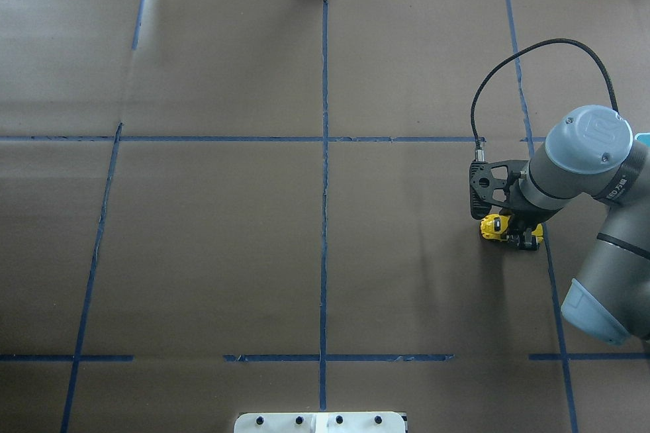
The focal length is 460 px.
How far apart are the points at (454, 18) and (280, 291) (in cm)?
68.2
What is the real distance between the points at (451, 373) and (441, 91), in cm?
53.4
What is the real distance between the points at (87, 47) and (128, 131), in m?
0.23
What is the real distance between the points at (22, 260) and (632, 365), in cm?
104.8
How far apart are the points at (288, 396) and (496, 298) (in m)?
0.38
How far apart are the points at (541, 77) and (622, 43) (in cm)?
20.7
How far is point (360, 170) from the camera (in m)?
0.88
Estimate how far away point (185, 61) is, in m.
0.96
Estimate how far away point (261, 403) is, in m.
0.73
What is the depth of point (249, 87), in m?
0.94
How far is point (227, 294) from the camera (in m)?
0.80
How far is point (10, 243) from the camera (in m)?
0.82
